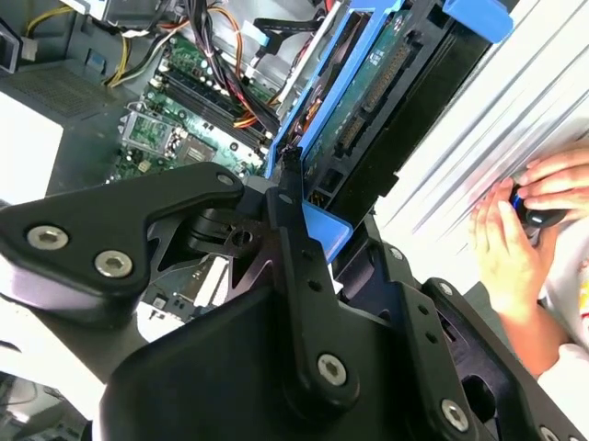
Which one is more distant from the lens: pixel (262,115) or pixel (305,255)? Pixel (262,115) is deeper.
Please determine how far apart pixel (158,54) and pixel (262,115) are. Looks like 16 cm.
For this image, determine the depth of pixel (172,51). About 42 cm from the camera.
